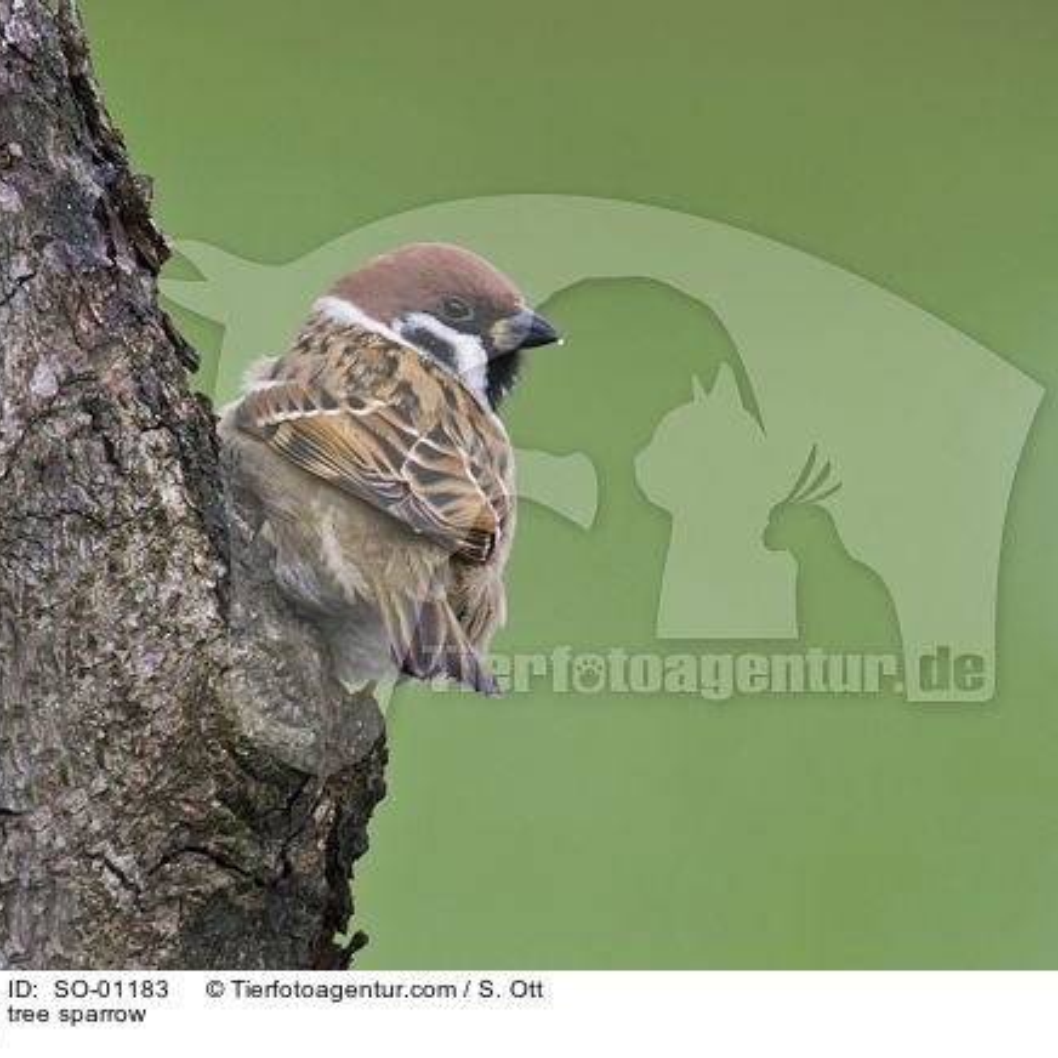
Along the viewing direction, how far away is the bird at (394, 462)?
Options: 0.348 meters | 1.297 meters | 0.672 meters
0.348 meters
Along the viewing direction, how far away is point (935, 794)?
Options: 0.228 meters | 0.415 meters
0.415 meters
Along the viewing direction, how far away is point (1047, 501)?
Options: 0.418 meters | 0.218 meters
0.418 meters
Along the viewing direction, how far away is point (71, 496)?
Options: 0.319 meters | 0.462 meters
0.319 meters
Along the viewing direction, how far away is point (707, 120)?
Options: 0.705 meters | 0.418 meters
0.418 meters
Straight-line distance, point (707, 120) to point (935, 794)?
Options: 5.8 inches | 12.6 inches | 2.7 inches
5.8 inches
